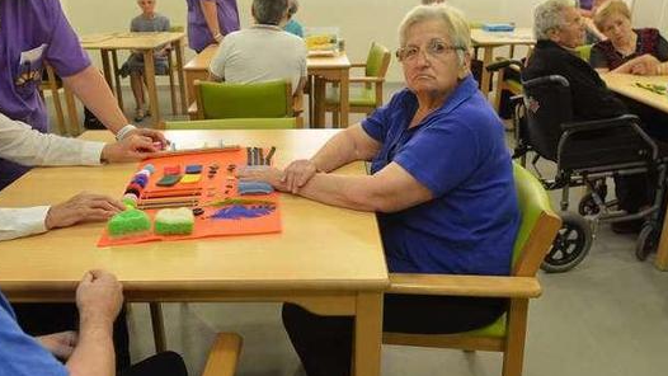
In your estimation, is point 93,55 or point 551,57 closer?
point 551,57

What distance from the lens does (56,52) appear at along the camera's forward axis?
1780 mm

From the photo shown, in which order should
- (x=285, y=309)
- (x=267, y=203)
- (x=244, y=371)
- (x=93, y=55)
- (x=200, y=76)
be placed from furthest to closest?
(x=93, y=55) → (x=200, y=76) → (x=244, y=371) → (x=285, y=309) → (x=267, y=203)

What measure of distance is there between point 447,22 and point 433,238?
21.9 inches

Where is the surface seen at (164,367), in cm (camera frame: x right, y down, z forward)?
(-35, 37, 118)

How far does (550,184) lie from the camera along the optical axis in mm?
2891

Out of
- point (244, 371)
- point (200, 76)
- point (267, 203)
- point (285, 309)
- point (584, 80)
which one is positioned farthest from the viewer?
point (200, 76)

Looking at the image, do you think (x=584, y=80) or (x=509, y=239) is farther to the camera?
(x=584, y=80)

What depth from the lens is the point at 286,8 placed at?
3.04m

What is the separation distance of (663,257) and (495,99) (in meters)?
2.31

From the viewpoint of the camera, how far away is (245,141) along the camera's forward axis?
1886 millimetres

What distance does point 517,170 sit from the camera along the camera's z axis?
157 cm

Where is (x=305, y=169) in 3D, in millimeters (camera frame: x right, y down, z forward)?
(-75, -49, 1465)

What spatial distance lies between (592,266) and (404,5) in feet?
14.0

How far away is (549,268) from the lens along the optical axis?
2.55 m

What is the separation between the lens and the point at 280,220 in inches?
51.5

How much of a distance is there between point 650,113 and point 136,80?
414 cm

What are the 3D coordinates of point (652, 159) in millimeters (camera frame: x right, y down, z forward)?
(1455, -135, 2637)

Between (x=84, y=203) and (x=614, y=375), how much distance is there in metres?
1.75

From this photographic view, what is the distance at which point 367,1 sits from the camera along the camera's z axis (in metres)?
6.14

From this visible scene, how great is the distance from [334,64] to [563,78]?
5.01 ft

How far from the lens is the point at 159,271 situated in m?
1.10
